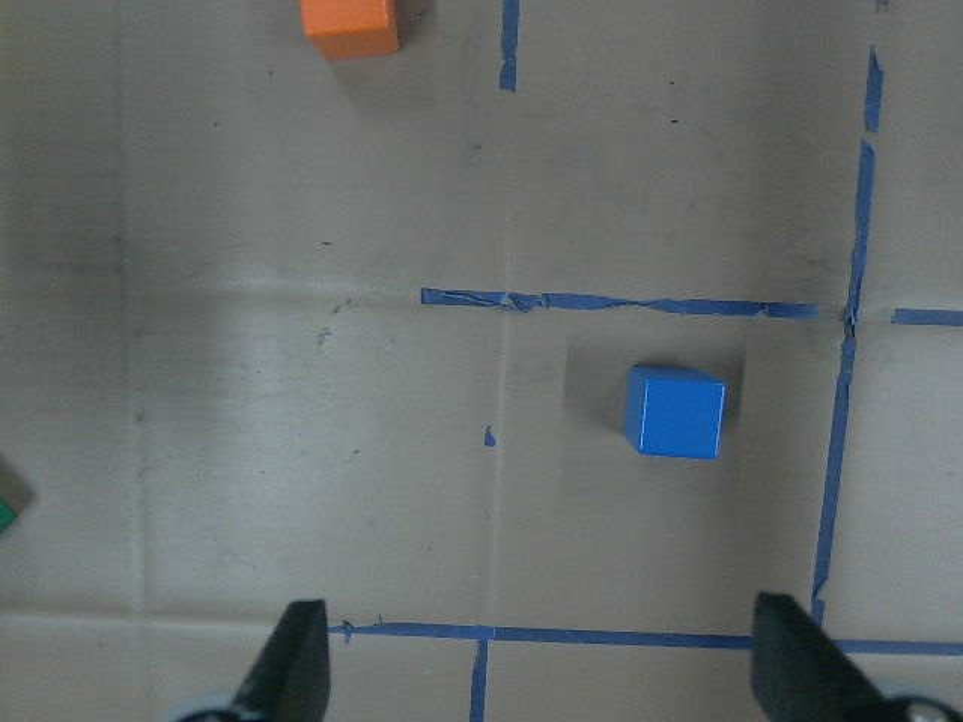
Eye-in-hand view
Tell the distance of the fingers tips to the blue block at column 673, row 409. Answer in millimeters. 289 millimeters, roughly.
